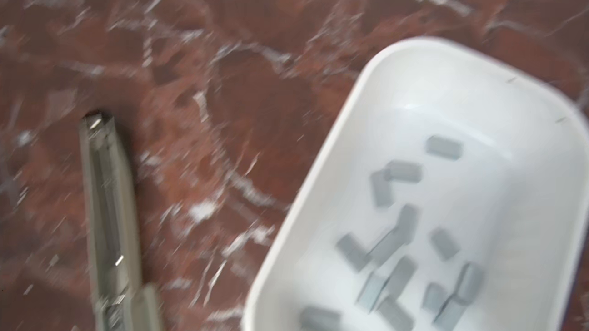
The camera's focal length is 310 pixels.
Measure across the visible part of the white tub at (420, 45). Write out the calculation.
Real size ≈ 16.8 cm
Edge pixels: (293, 203), (568, 297)
Size in the image = sqrt((568 - 293)^2 + (297 - 203)^2) = 291 px
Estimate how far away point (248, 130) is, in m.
0.274
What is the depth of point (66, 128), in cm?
27.4
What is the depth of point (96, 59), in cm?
29.1
